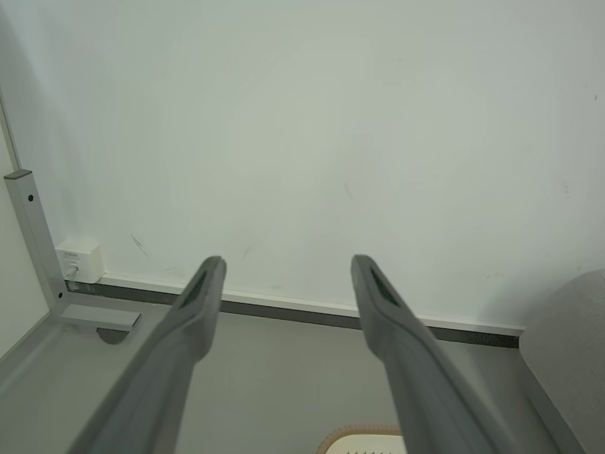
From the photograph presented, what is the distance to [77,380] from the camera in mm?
564

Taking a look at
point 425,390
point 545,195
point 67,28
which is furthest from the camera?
point 545,195

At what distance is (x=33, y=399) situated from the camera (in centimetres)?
51.4

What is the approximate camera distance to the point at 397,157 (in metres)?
0.621

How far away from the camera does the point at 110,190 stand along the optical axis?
65.9 cm

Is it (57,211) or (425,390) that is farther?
(57,211)

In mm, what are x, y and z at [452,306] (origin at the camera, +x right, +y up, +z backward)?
(371, -198, -778)

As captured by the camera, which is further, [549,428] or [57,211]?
[57,211]

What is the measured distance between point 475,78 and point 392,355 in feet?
2.064

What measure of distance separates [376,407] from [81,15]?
933 mm

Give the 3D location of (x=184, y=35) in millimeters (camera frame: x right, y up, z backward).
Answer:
(-208, 337, -534)

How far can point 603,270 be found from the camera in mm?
572

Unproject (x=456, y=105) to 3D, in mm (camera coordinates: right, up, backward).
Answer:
(278, 220, -578)

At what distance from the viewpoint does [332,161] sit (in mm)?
626

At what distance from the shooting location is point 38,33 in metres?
0.529

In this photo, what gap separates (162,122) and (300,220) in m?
0.344

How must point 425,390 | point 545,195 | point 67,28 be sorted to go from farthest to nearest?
1. point 545,195
2. point 67,28
3. point 425,390

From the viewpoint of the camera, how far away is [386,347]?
0.262 feet

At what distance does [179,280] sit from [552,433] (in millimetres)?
845

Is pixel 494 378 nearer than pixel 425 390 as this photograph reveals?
No

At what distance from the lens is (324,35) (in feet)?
1.752

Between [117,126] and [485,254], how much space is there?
0.835 m

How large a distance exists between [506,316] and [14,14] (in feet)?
4.090
